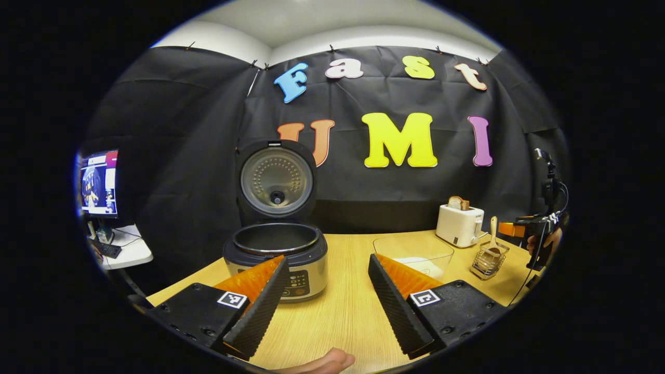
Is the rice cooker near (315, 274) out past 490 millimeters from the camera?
no
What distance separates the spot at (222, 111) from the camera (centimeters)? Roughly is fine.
The depth is 71 centimeters.
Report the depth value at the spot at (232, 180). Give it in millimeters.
794 millimeters or so.
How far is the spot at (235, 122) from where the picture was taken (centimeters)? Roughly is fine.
I'd estimate 78 centimeters.
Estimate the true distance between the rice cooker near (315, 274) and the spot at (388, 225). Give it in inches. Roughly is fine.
Looks like 21 inches.
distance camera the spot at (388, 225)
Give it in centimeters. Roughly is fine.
The camera is 71 centimeters from the spot at (388, 225).
